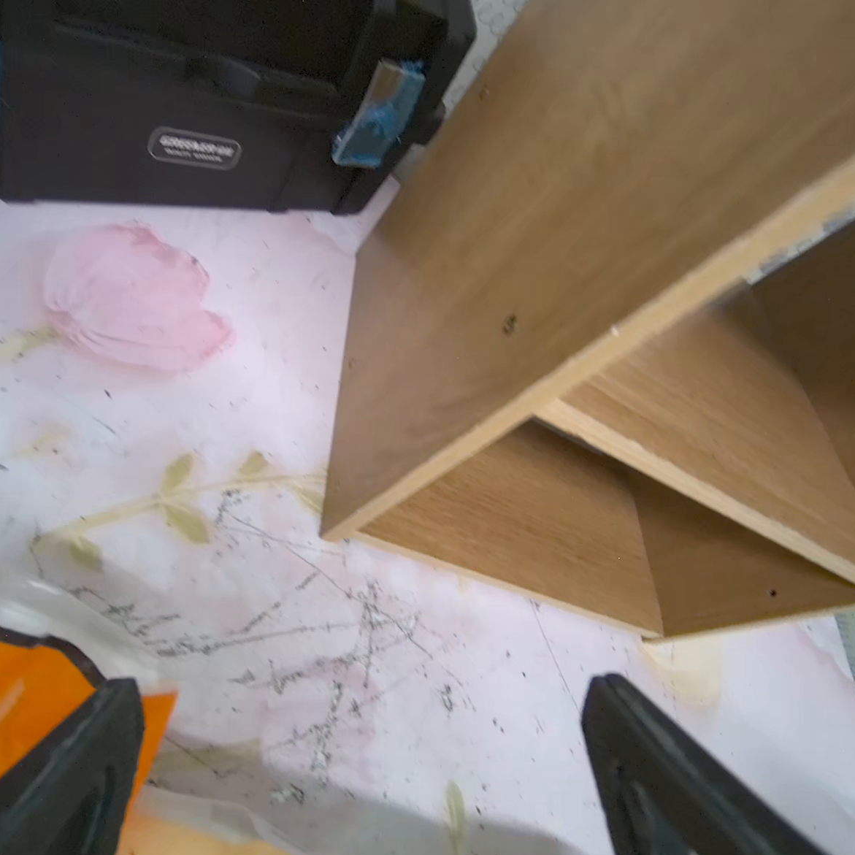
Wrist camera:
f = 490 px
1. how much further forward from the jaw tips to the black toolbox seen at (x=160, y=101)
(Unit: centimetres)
The along-axis distance from the fingertips to the black toolbox seen at (x=160, y=101) works out to 26.0cm.
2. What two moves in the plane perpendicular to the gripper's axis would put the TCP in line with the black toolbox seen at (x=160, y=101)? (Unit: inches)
To center the black toolbox seen at (x=160, y=101) on the tool axis, the gripper moves 4.4in left and 4.6in up.
